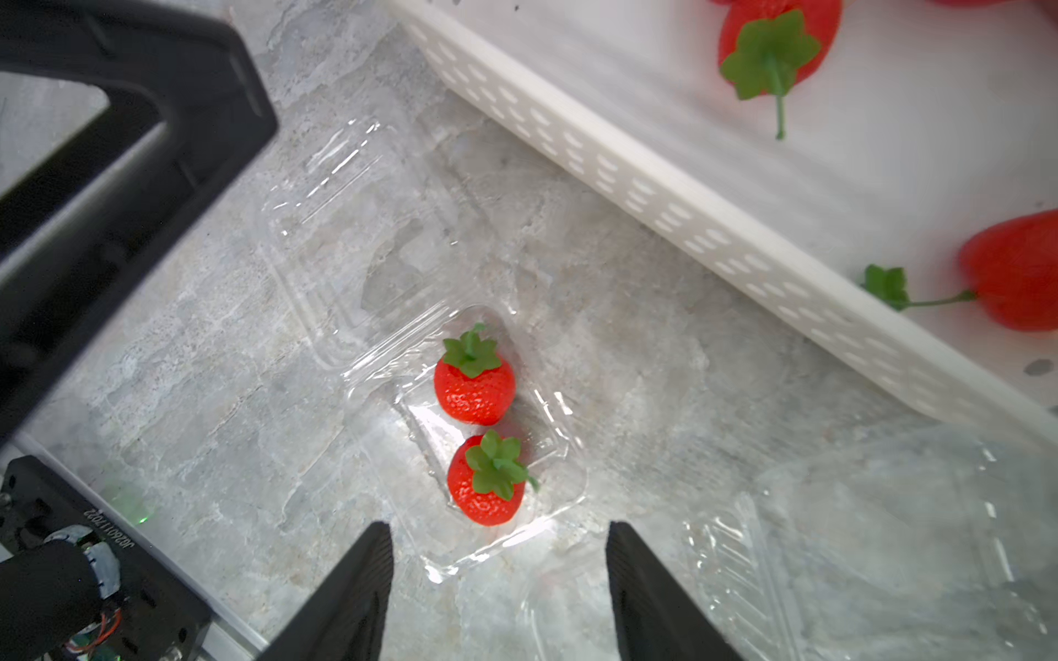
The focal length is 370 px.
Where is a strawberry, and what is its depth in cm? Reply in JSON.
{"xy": [475, 384], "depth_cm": 17.7}
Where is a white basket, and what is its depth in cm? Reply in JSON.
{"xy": [784, 214], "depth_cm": 17.1}
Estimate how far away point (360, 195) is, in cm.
21.5
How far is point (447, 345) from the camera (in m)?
0.184
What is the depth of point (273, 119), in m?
0.065
